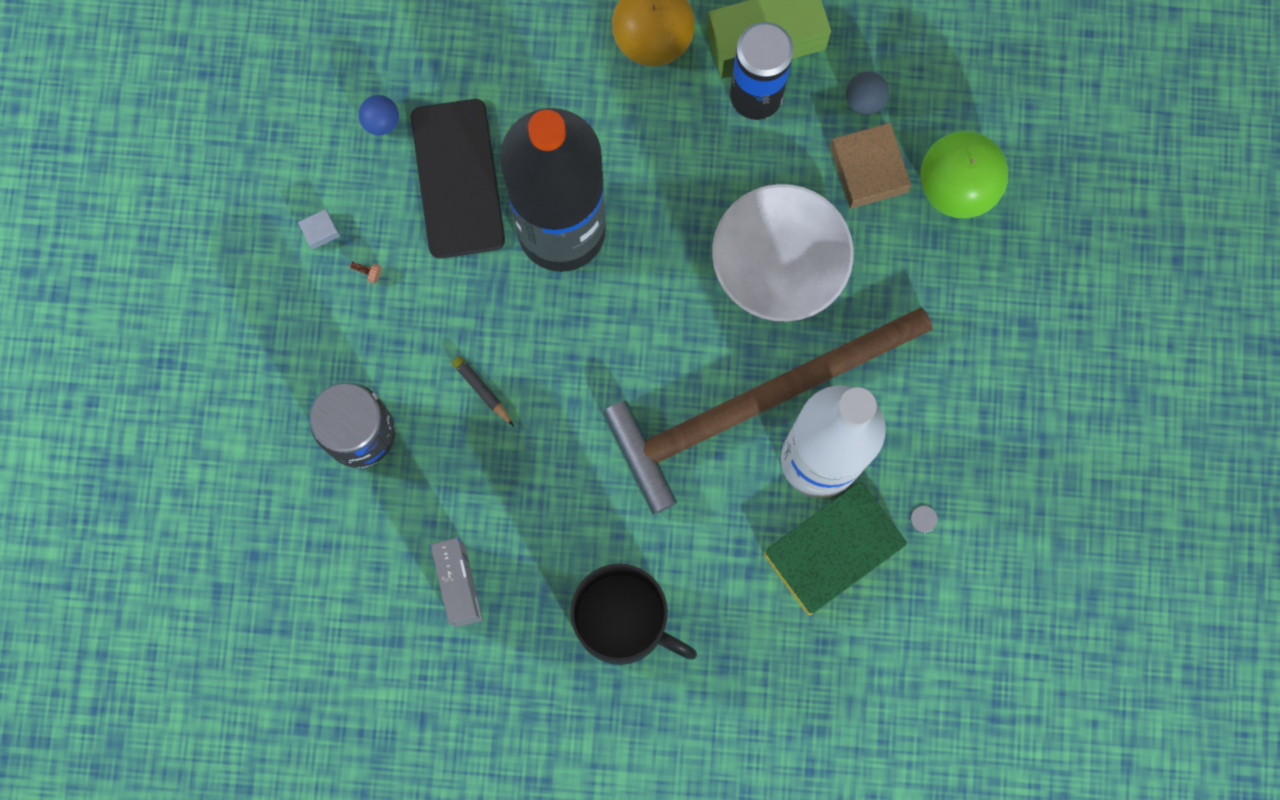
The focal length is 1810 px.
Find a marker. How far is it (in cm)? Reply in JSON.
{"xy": [480, 388], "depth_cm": 175.1}
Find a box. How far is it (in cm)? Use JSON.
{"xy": [870, 165], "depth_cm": 177.7}
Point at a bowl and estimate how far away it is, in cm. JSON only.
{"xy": [782, 252], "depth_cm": 178.4}
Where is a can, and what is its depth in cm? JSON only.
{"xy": [761, 70], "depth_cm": 168.1}
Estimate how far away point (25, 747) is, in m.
1.702
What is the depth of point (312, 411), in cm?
166.2
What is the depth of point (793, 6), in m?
1.780
